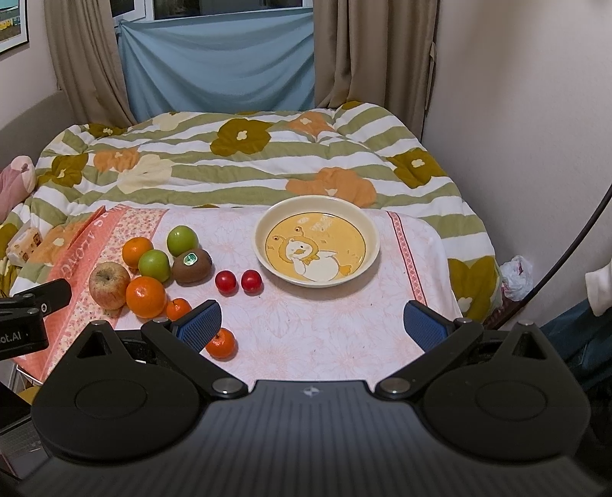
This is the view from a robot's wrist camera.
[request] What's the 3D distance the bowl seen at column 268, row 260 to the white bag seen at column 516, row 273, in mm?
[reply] About 816 mm apart.
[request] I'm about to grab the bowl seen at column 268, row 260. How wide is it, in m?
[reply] That'd be about 0.195 m.
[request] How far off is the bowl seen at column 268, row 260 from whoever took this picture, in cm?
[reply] 43.2 cm or so.
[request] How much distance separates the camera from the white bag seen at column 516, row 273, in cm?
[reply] About 75.3 cm.
